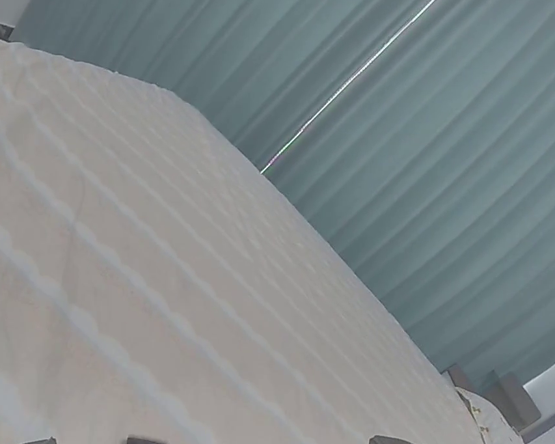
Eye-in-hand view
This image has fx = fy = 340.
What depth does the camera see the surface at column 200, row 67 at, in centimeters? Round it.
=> That's 142 cm.
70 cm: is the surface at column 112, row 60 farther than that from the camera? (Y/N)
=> Y
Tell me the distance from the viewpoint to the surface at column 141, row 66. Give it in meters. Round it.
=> Somewhere near 1.46 m.
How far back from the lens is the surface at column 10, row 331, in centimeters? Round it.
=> It's 14 cm away.
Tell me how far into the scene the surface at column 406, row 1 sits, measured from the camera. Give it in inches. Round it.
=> That's 50 in.
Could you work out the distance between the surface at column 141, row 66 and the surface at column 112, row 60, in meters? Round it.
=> ~0.17 m
